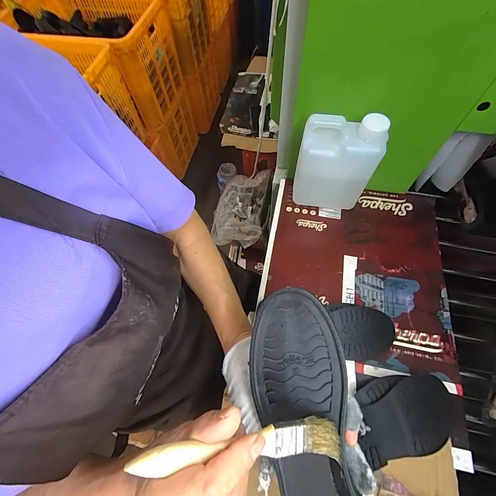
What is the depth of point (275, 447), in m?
0.17
